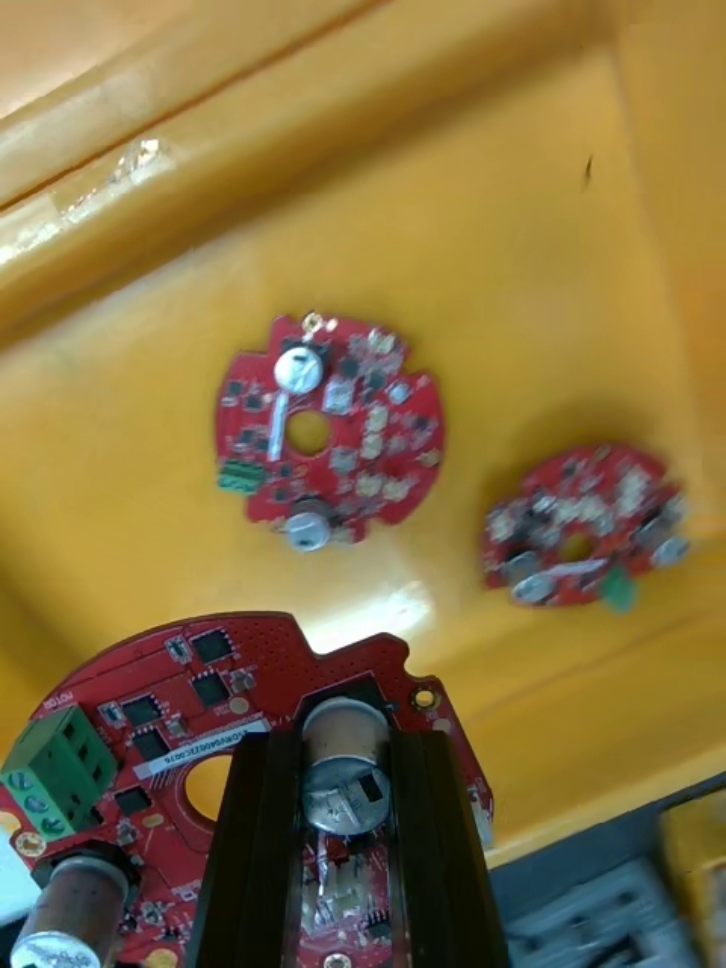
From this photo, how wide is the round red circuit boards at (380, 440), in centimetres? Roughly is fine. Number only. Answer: 9
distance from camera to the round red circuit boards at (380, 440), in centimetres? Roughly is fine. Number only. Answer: 23
